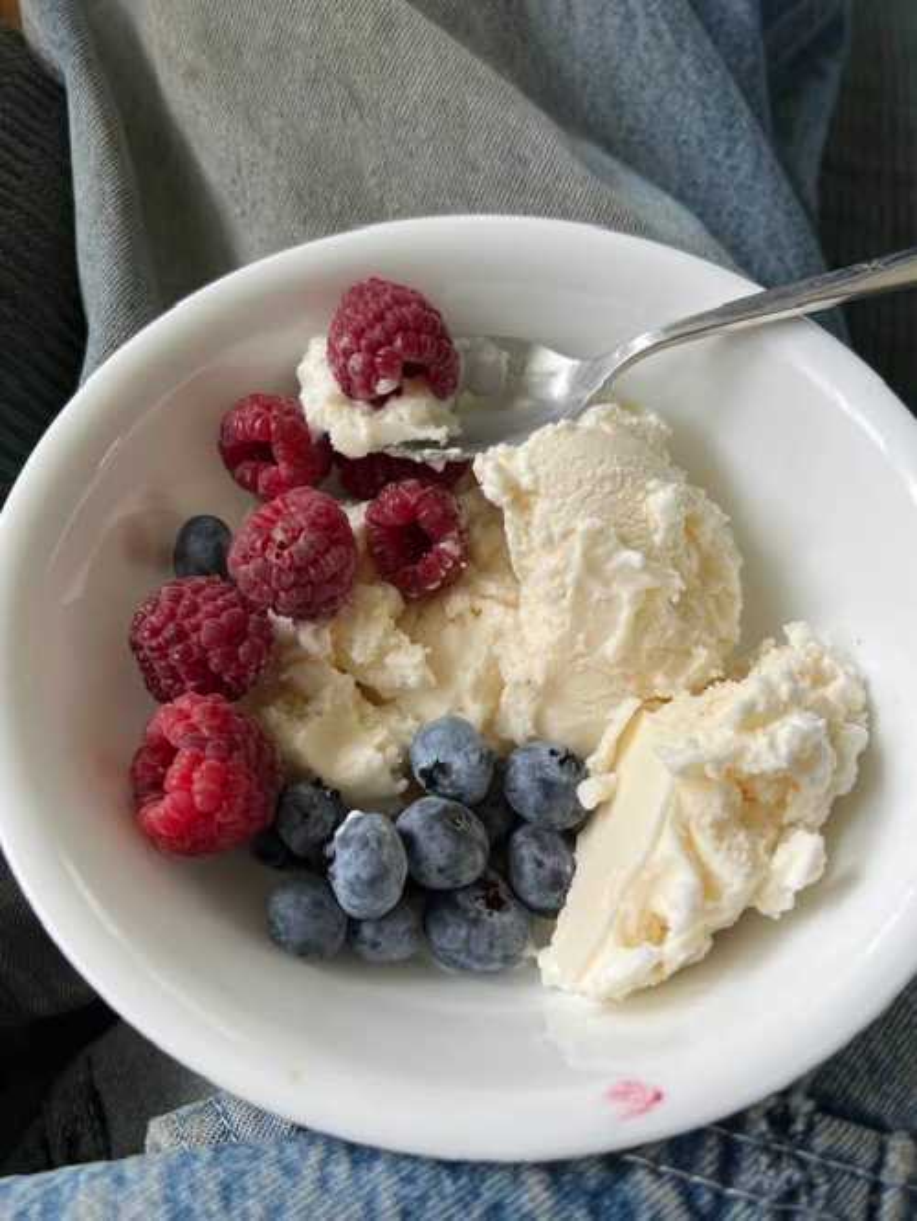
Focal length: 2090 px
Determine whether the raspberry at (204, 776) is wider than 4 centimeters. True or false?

false

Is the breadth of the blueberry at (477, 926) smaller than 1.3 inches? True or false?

true

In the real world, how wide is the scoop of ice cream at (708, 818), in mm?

33 millimeters

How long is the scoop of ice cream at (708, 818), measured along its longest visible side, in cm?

6.1 centimeters

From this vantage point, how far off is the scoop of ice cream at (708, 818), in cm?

29.6 centimeters

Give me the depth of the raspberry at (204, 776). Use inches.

11.5 inches

